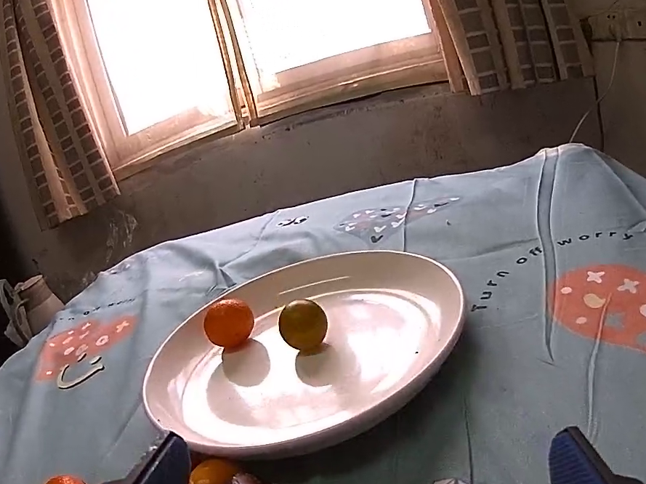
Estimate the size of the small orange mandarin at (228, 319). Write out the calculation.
Actual size ≈ 4.4 cm
Opposite edges: (228, 299), (228, 350)
Size in pixels = 350 − 299 = 51 px
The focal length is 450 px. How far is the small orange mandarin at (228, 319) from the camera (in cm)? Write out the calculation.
Distance from the camera = focal length × actual size ÷ size in pixels = 450 × 4.4 ÷ 51 = 38.8 cm
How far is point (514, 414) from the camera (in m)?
0.234
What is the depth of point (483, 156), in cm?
107.8
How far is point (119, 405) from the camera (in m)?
0.352
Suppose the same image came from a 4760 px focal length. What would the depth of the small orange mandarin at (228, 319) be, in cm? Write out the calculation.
Distance from the camera = focal length × actual size ÷ size in pixels = 4760 × 4.4 ÷ 51 = 410.7 cm
